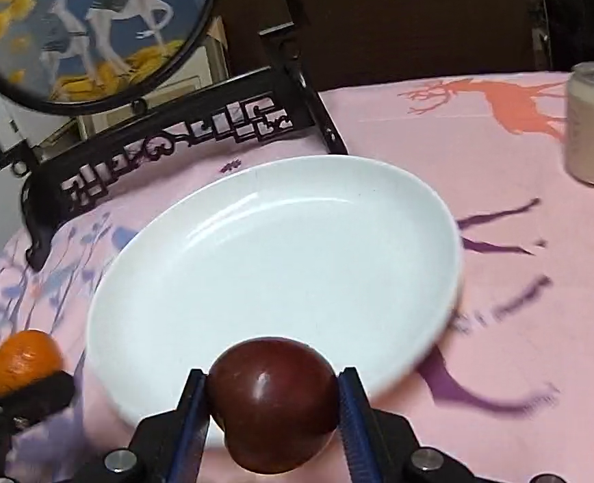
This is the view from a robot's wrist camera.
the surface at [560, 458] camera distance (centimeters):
15.0
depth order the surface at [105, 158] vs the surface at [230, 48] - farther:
surface at [230, 48]
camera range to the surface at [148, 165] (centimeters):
54.2
